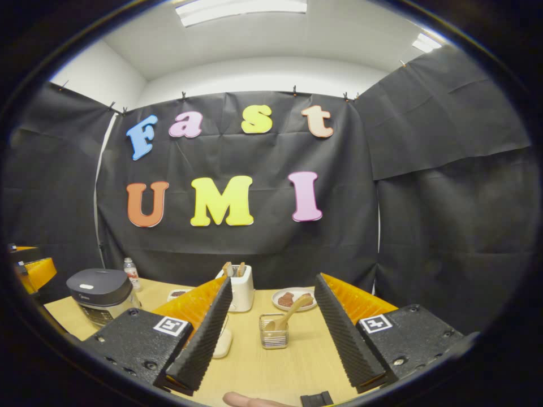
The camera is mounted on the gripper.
measured depth of the spot at (217, 155): 100.1 centimeters
distance between the spot at (251, 77) and the spot at (217, 155): 89.2 centimeters
distance between the spot at (206, 234) and the spot at (241, 152): 56.6 centimeters
distance from camera to the spot at (206, 234): 93.9 centimeters
the spot at (288, 342) / the spot at (313, 268) distance: 59.3 centimeters
